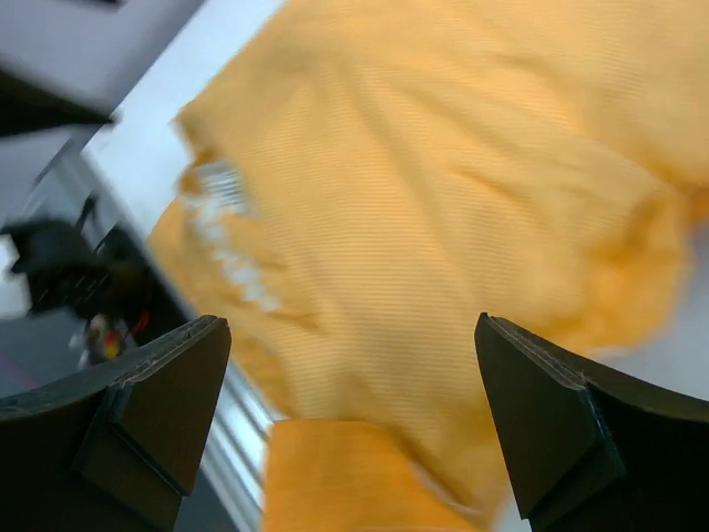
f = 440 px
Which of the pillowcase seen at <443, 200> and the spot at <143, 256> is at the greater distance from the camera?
Of the two, the pillowcase seen at <443, 200> and the spot at <143, 256>, the farther is the spot at <143, 256>.

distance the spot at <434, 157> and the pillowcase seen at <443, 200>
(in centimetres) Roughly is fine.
The spot at <434, 157> and the pillowcase seen at <443, 200> are 2 centimetres apart.

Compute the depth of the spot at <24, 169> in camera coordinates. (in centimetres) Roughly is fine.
Looking through the camera, the spot at <24, 169> is about 62 centimetres away.

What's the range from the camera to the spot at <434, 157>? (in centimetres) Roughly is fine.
The spot at <434, 157> has a depth from the camera of 21 centimetres.

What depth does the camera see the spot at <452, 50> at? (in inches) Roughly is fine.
The spot at <452, 50> has a depth from the camera of 9 inches.

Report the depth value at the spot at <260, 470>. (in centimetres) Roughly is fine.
The spot at <260, 470> appears at a camera distance of 41 centimetres.

